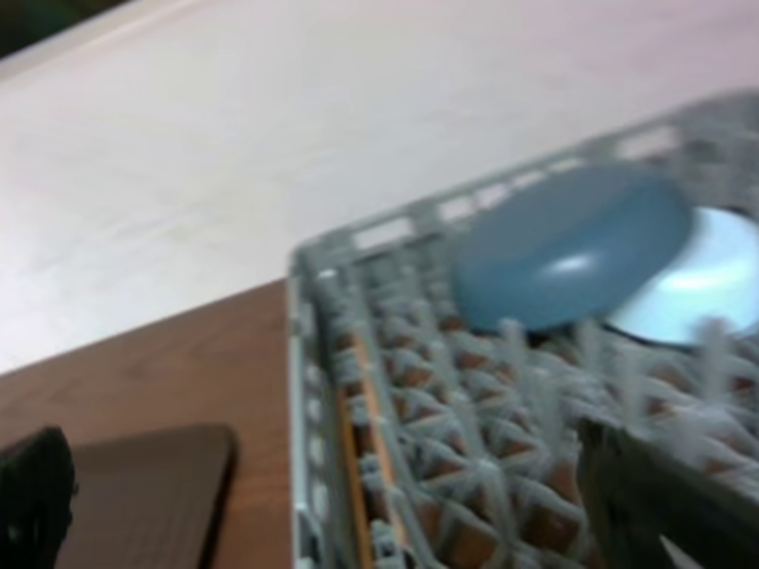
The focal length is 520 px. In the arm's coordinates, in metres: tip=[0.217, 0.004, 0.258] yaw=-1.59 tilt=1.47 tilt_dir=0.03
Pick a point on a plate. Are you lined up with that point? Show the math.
Plate: pixel (573, 245)
Where the gripper would land if lowered vertically: below the picture
Error right in the picture ~ 0.134 m
Error up in the picture ~ 0.258 m
Picture right, in the arm's axes = (cos(yaw), sin(yaw)) = (cos(-1.59), sin(-1.59)) = (-0.019, -1.000)
Picture up, in the arm's axes = (-sin(yaw), cos(yaw)) = (1.000, -0.019)
Move = error right * picture right + error up * picture up = 0.134 * (-0.019, -1.000) + 0.258 * (1.000, -0.019) = (0.255, -0.139) m
New position = tip + move = (0.217, 0.004) + (0.255, -0.139) = (0.472, -0.135) m
Length of the move = sqrt(0.255**2 + (-0.139)**2) = 0.290 m
Lined up (within 0.02 m)? 0.290 >= 0.02, so no
